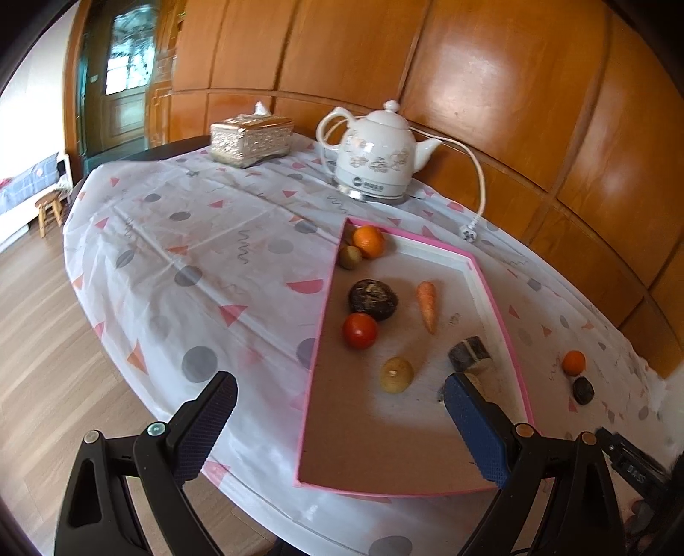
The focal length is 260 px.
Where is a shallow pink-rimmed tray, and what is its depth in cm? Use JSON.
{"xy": [496, 318], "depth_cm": 25.2}
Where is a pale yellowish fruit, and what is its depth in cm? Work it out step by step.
Pixel: (396, 374)
Endpoints: (382, 389), (409, 362)
Size in pixels = √((409 − 382)² + (389 − 362)²) = 38 px
Actual size ≈ 2.8 cm
Distance from the camera = focal length × actual size / size in pixels = 260 × 2.8 / 38 = 19.2 cm
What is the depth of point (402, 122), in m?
0.39
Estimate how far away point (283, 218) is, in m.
0.35
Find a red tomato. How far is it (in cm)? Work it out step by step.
Pixel: (360, 330)
Endpoints: (360, 312), (360, 350)
Size in pixels = 350 − 312 = 38 px
Actual size ≈ 2.9 cm
Distance from the camera = focal length × actual size / size in pixels = 260 × 2.9 / 38 = 19.8 cm
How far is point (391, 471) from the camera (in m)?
0.15
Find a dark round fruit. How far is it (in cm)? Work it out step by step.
Pixel: (373, 299)
Endpoints: (349, 291), (396, 307)
Size in pixels = √((396 − 349)² + (307 − 291)²) = 50 px
Actual size ≈ 4.5 cm
Distance from the camera = focal length × actual size / size in pixels = 260 × 4.5 / 50 = 23.4 cm
